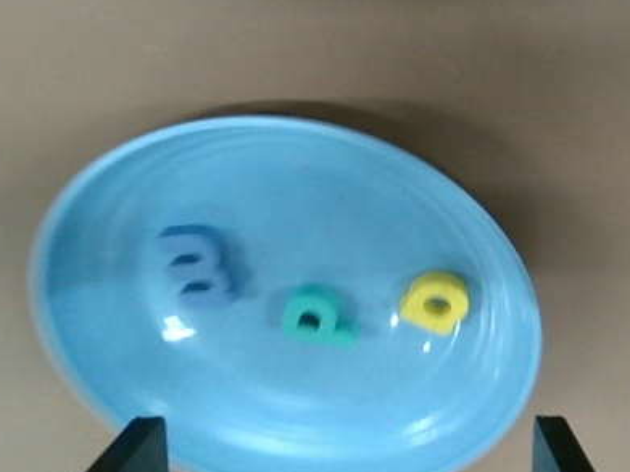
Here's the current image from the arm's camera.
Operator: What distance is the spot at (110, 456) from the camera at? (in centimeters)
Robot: about 13.7 centimeters
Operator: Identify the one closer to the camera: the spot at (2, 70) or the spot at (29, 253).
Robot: the spot at (2, 70)
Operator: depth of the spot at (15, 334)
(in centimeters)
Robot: about 30.7 centimeters
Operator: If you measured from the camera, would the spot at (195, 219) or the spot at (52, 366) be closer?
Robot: the spot at (195, 219)
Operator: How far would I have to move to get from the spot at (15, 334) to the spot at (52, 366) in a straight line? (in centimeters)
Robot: about 2.3 centimeters
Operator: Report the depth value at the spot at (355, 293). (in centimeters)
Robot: about 25.4 centimeters
